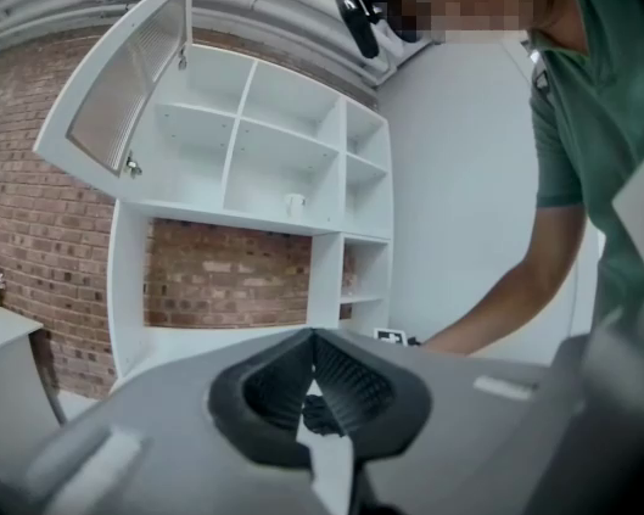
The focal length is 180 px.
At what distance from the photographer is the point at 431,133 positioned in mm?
889

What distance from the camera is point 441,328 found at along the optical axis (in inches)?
34.36

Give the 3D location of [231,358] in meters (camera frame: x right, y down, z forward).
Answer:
(-0.039, 0.047, 0.073)

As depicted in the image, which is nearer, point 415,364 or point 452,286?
point 415,364

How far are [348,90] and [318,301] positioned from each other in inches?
58.76

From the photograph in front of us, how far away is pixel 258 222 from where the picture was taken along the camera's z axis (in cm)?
55.4

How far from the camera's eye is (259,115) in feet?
2.26

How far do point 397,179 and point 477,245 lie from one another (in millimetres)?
656

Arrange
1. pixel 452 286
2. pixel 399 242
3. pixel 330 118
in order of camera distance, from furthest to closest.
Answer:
pixel 399 242 > pixel 452 286 > pixel 330 118

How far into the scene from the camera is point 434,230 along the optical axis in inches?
36.71

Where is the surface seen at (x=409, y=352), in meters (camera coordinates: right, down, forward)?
(0.042, 0.045, 0.080)

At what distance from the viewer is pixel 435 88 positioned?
0.80m

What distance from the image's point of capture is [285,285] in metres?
0.88

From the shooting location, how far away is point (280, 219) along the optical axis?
1.785ft

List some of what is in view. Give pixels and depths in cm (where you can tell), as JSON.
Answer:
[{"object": "umbrella", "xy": [323, 415]}, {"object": "cabinet door", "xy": [134, 77]}, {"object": "mug", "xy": [295, 206], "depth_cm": 58.0}]

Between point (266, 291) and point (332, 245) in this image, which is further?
point (266, 291)

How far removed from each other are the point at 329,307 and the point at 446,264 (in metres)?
0.66

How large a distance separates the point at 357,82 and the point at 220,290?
1.80 meters
